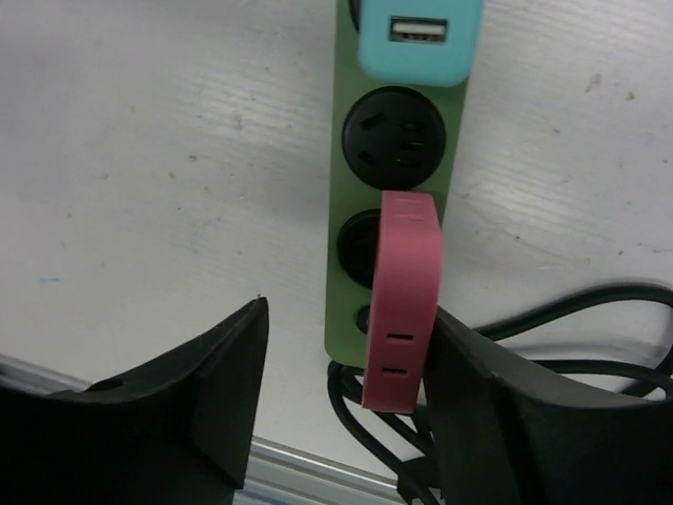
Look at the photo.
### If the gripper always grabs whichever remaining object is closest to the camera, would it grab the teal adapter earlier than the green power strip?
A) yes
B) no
A

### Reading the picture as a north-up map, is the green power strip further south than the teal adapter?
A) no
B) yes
B

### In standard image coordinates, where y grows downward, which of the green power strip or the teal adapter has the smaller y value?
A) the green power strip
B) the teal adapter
B

